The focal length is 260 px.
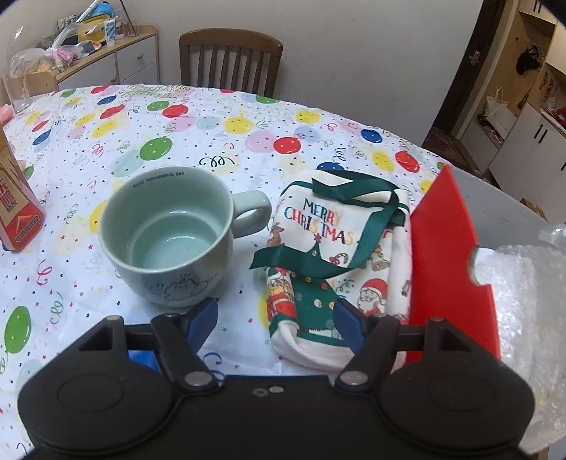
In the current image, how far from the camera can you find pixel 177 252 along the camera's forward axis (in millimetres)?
203

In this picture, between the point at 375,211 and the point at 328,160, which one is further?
the point at 328,160

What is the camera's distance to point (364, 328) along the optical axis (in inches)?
3.78

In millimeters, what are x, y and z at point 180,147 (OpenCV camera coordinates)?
(-123, -120, 304)

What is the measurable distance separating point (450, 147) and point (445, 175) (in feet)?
9.143

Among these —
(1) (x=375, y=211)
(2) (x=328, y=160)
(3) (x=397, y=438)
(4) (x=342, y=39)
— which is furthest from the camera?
(4) (x=342, y=39)

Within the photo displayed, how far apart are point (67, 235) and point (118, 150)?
0.466ft

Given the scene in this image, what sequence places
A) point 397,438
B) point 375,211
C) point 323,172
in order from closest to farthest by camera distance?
1. point 397,438
2. point 375,211
3. point 323,172

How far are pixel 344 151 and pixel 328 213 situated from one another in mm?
157

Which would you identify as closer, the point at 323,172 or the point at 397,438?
the point at 397,438

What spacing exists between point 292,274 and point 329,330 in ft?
0.172

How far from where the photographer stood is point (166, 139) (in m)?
0.312

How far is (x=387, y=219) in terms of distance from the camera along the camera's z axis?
198 mm

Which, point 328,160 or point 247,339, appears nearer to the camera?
point 247,339

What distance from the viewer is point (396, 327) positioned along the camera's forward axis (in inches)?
3.27

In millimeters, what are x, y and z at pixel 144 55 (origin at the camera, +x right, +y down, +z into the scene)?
(-545, -763, 776)

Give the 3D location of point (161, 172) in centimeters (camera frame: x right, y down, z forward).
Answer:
(-8.2, -5.0, 17.0)

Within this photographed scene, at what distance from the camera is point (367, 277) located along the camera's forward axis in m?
0.200

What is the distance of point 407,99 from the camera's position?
917mm

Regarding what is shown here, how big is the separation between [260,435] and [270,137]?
349mm

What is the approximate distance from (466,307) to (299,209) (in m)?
0.148

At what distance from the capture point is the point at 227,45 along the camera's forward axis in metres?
0.824

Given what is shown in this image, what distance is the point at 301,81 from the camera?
0.952 m
